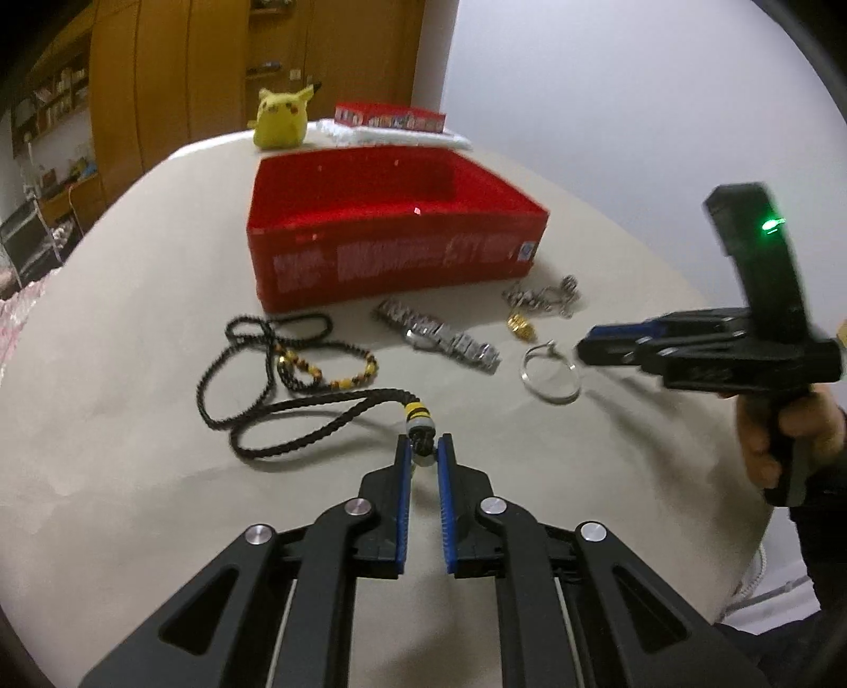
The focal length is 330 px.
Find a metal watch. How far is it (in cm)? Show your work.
Location: (422, 331)
Edges: (374, 309), (496, 365)
Apparent span = √((496 - 374)² + (365 - 309)²) = 134 px
Physical span ≈ 9.3 cm
Depth = focal length · physical span / apparent span = 330 · 9.3 / 134 = 22.9 cm
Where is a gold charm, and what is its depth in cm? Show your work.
Location: (522, 328)
Edges: (510, 316), (534, 340)
Apparent span = √((534 - 510)² + (340 - 316)²) = 34 px
Physical span ≈ 2.6 cm
Depth = focal length · physical span / apparent span = 330 · 2.6 / 34 = 25.2 cm
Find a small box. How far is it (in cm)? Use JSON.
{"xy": [339, 223], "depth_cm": 19.0}
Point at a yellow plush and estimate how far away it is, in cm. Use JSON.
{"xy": [280, 118], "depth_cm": 50.0}
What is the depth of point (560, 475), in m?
0.162
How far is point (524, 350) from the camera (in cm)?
22.6
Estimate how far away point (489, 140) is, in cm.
148.5
